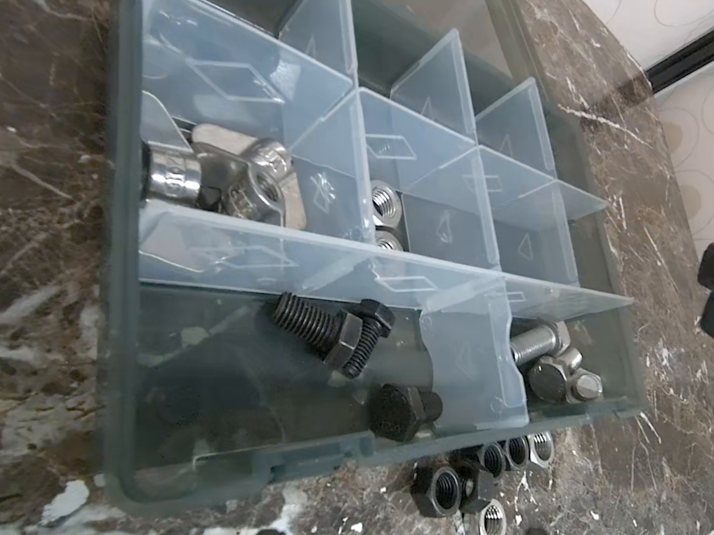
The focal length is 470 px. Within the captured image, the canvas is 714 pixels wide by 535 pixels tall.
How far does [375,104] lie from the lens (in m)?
0.192

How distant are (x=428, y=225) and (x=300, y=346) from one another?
0.302ft

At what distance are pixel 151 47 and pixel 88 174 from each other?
4.6 cm

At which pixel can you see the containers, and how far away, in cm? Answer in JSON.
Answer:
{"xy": [234, 249], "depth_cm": 14.9}

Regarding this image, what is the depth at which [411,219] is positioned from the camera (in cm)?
25.8

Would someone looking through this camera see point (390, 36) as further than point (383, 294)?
Yes

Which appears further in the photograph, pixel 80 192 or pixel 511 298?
pixel 511 298

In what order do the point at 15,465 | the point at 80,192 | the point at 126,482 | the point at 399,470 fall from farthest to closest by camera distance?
the point at 399,470 > the point at 80,192 > the point at 15,465 > the point at 126,482

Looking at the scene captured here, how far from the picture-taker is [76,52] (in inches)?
7.29

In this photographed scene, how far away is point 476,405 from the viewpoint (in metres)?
0.208

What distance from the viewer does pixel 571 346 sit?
0.312 metres

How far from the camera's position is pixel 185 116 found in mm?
195

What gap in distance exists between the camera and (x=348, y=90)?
7.27 inches

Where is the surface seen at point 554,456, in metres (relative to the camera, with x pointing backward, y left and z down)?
(-0.286, -0.127, 0.113)

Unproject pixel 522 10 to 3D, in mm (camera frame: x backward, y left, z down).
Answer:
(-465, -166, -236)

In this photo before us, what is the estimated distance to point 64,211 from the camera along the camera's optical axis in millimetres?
166

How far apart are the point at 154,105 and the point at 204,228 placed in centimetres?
6.9

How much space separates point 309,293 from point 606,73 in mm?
563
